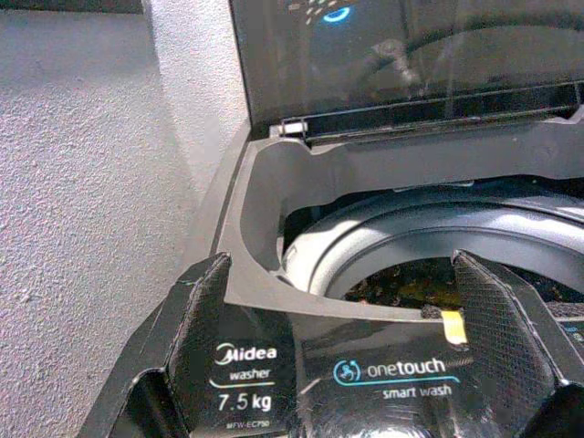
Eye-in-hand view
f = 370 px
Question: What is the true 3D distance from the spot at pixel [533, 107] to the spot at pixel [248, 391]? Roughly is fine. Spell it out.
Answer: Forty-four centimetres.

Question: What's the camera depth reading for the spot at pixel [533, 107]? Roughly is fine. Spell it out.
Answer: Forty-two centimetres.

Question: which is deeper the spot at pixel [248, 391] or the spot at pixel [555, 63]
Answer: The spot at pixel [555, 63].

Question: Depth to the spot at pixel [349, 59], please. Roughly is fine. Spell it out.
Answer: Forty-two centimetres.

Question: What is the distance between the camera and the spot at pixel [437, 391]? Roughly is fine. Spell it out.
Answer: Fifteen centimetres.

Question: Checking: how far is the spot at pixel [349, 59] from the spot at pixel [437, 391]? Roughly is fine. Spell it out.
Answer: Thirty-six centimetres.

